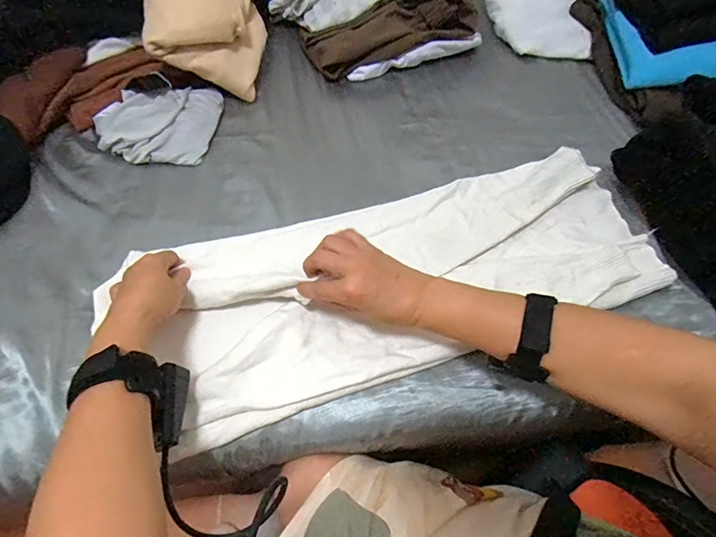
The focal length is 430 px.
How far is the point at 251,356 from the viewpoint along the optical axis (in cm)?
44.2

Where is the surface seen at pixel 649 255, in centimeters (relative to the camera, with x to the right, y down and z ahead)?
(35.0, -1.6, 51.4)

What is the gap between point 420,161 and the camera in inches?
24.70

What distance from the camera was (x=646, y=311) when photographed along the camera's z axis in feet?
1.617

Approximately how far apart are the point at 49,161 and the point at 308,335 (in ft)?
1.512

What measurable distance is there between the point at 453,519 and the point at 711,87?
2.035 feet

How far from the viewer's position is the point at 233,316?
1.522ft

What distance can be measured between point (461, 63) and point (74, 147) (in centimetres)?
61.8

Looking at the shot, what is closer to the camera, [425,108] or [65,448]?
[65,448]

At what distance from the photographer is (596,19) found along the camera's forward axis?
71.7 centimetres

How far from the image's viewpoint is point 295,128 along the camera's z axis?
650 millimetres

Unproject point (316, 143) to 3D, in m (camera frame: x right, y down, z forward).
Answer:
(-0.061, -0.185, 0.638)

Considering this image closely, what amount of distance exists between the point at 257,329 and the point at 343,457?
161mm

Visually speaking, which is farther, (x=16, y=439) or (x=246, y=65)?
(x=246, y=65)

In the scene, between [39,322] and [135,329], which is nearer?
[135,329]

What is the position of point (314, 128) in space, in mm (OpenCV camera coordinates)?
(-66, -213, 654)

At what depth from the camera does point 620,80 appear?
2.228 feet

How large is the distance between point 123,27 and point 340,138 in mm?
370

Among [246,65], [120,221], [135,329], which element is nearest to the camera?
[135,329]

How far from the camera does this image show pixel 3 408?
1.390 ft

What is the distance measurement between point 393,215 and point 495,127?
10.16 inches

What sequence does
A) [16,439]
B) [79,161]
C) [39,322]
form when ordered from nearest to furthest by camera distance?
[16,439]
[39,322]
[79,161]

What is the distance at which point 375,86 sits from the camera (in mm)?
703
